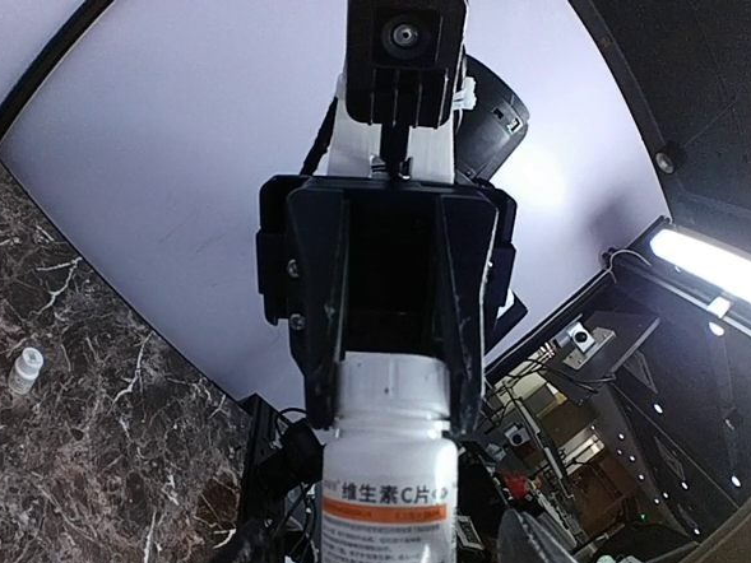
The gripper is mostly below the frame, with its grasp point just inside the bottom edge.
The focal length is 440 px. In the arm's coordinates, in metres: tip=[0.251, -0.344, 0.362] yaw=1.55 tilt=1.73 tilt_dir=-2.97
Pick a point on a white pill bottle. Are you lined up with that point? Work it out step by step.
White pill bottle: pixel (392, 464)
Spot straight below the gripper: (389, 539)
Offset right in the picture ≈ -0.015 m
Offset up in the picture ≈ 0.001 m
Picture right, in the arm's axes = (cos(yaw), sin(yaw)) = (cos(1.55), sin(1.55)) = (0.021, 1.000)
Picture up, in the arm's axes = (-sin(yaw), cos(yaw)) = (-1.000, 0.021)
Move = offset right · picture right + offset up · picture up = -0.015 · (0.021, 1.000) + 0.001 · (-1.000, 0.021) = (-0.001, -0.015) m
New position = tip + move = (0.251, -0.344) + (-0.001, -0.015) = (0.250, -0.359) m
Distance to move = √((-0.001)² + (-0.015)²) = 0.015 m
Lined up (within 0.02 m)? 0.015 < 0.02, so yes
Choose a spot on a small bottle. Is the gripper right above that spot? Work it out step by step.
Small bottle: pixel (26, 370)
Spot straight below the gripper: (389, 539)
Offset right in the picture ≈ -0.200 m
Offset up in the picture ≈ 0.236 m
Picture right, in the arm's axes = (cos(yaw), sin(yaw)) = (cos(1.55), sin(1.55)) = (0.021, 1.000)
Picture up, in the arm's axes = (-sin(yaw), cos(yaw)) = (-1.000, 0.021)
Move = offset right · picture right + offset up · picture up = -0.200 · (0.021, 1.000) + 0.236 · (-1.000, 0.021) = (-0.240, -0.195) m
New position = tip + move = (0.251, -0.344) + (-0.240, -0.195) = (0.011, -0.539) m
Distance to move = √((-0.240)² + (-0.195)²) = 0.309 m
Lined up (within 0.02 m)? 0.309 ≥ 0.02, so no
